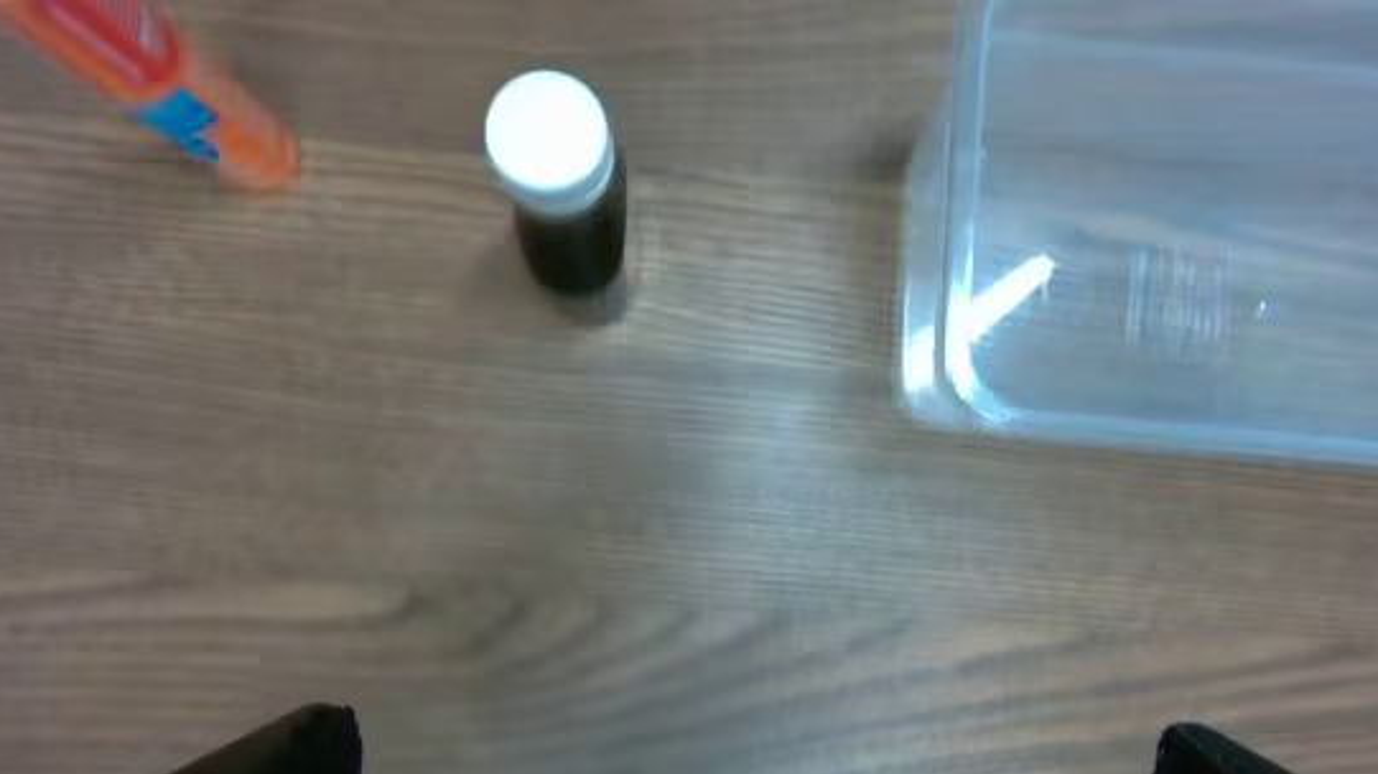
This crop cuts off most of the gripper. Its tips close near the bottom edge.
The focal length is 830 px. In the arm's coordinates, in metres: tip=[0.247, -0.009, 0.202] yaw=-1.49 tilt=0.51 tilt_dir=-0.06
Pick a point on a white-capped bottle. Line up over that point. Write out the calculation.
White-capped bottle: pixel (559, 189)
Spot straight below the gripper: (704, 581)
Gap right in the picture ≈ -0.039 m
Gap up in the picture ≈ 0.102 m
Picture right, in the arm's axes = (cos(yaw), sin(yaw)) = (cos(-1.49), sin(-1.49)) = (0.081, -0.997)
Picture up, in the arm's axes = (-sin(yaw), cos(yaw)) = (0.997, 0.081)
Move = gap right × picture right + gap up × picture up = -0.039 × (0.081, -0.997) + 0.102 × (0.997, 0.081) = (0.099, 0.047) m
Target = tip + move = (0.247, -0.009) + (0.099, 0.047) = (0.346, 0.038) m
Length of the move = √(0.099² + 0.047²) = 0.110 m
Lined up to begin with (within 0.02 m)? 0.110 ≥ 0.02, so no
